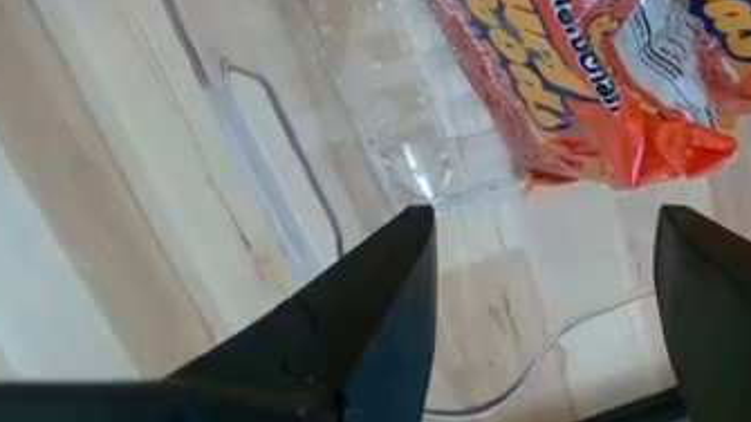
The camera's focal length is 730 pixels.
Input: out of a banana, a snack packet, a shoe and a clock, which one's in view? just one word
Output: packet
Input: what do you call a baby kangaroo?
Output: a baby kangaroo is called a joey.
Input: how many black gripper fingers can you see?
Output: there are two black gripper fingers.
Input: Please report the left/right offset of the spot @ (238, 75) from the gripper. Answer in inches.
Output: Left by 4.0 inches
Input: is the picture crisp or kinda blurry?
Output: it's a bit blurry and soft.
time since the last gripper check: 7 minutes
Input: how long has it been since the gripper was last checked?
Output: it's been 7 minutes since the last gripper check.
Input: how far is the spot @ (238, 75) in front of gripper along the direction its pointing
Answer in inches.
Output: 6.5 inches
